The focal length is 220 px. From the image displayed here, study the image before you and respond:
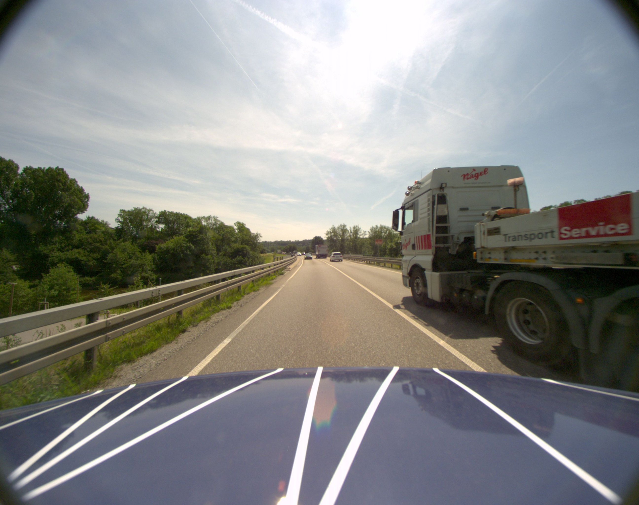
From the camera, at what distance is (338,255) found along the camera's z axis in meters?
35.3

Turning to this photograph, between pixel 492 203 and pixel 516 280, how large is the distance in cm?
140

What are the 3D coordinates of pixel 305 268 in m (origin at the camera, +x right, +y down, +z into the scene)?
(-1.65, 1.41, 24.23)

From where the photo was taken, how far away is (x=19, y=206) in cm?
6255

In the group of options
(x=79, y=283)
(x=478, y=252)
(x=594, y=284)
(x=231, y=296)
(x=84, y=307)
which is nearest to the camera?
(x=594, y=284)

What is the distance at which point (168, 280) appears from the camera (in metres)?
75.6

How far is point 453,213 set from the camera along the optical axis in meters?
4.36

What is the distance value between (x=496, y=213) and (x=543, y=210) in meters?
0.92

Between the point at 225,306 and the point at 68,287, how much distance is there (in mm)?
37050

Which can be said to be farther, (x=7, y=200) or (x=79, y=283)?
(x=7, y=200)

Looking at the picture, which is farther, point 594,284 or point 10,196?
point 10,196

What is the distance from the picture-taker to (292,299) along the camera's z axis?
8.15 meters

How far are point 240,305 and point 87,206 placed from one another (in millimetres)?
101285

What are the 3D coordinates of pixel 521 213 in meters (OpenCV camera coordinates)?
(3.56, -0.73, 3.99)

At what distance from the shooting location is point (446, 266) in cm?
471

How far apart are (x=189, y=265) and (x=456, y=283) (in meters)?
90.2

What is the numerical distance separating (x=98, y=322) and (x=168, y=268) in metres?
91.7

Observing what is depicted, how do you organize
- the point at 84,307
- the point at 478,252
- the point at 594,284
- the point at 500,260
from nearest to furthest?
the point at 594,284, the point at 478,252, the point at 500,260, the point at 84,307

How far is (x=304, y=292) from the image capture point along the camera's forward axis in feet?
30.9

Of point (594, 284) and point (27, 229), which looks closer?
point (594, 284)

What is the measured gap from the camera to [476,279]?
159 inches

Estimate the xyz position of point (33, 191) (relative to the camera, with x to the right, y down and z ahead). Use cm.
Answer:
(-8349, -1829, 6512)

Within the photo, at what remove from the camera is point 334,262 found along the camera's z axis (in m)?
33.3
